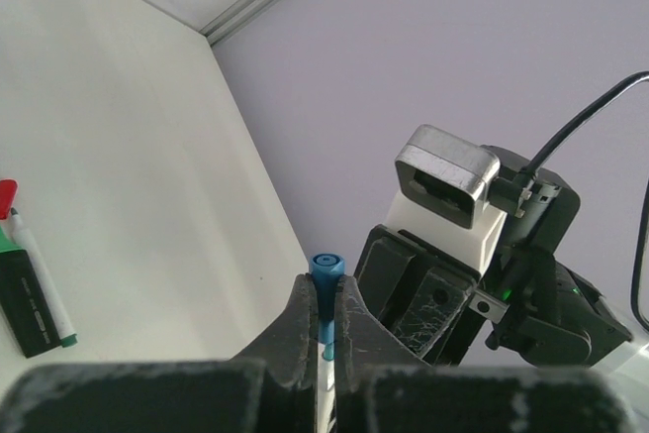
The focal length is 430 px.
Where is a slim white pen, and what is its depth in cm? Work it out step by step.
Location: (21, 234)
Endpoints: (11, 210), (72, 345)
Size in pixels = √((72 − 11)² + (345 − 210)²) = 148 px
Real size ≈ 11.0 cm
Depth = focal length × real size ÷ size in pixels = 430 × 11.0 ÷ 148 = 32.0 cm
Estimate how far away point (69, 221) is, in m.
0.357
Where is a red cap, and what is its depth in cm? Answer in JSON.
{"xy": [6, 186], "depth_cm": 31.2}
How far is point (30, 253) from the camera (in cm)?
30.5
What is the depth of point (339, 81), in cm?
75.0
